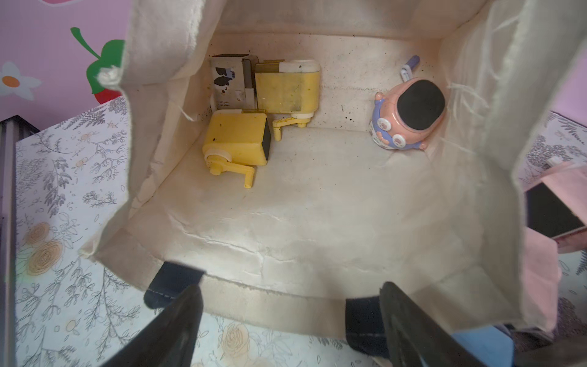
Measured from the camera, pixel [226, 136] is 0.26 m away.
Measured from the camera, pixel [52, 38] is 0.36 m away.
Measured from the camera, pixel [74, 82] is 0.41 m away.
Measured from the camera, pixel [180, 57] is 0.11 m away.
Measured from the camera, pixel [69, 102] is 0.42 m away.
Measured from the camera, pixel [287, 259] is 0.22 m away.
